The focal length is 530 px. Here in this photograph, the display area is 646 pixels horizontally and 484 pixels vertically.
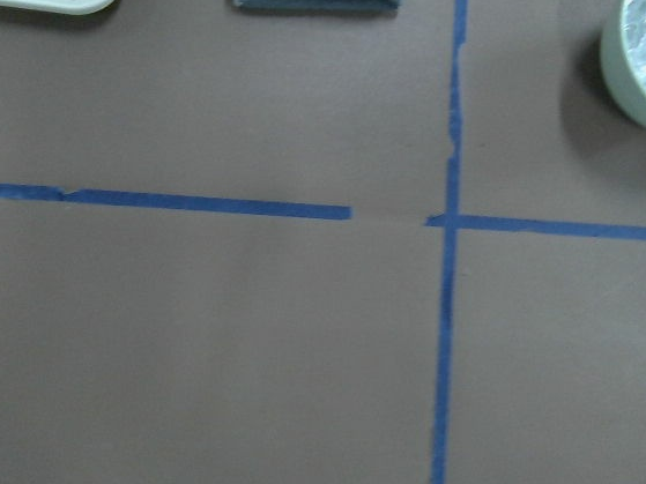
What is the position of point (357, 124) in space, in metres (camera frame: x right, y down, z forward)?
(0.025, -0.084, 0.385)

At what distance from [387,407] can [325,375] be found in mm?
48

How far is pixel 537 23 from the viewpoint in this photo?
41.2 centimetres

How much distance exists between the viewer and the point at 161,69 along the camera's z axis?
36.9 centimetres

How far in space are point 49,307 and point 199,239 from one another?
0.349 feet

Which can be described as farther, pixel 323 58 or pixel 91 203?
pixel 323 58

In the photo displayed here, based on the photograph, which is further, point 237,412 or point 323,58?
point 323,58

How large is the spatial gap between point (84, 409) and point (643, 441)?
0.392 metres

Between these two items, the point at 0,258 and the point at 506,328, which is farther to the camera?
the point at 506,328

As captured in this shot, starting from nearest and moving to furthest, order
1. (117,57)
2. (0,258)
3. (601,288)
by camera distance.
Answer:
(0,258), (117,57), (601,288)

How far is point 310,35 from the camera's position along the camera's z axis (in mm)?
386

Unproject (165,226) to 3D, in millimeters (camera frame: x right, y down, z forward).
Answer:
(-106, -10, 358)

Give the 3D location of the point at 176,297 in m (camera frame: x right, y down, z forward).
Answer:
(-0.098, 0.037, 0.355)

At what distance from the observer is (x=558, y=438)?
382mm

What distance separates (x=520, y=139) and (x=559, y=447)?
0.224 meters

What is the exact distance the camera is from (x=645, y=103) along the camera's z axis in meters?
0.357

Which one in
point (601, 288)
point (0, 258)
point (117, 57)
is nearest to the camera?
point (0, 258)

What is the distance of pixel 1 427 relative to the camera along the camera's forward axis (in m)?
0.331

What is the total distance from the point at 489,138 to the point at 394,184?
0.080 metres

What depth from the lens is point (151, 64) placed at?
36.8 cm

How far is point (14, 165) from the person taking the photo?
13.72 inches

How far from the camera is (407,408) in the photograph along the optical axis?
0.369m

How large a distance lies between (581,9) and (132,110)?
344 mm
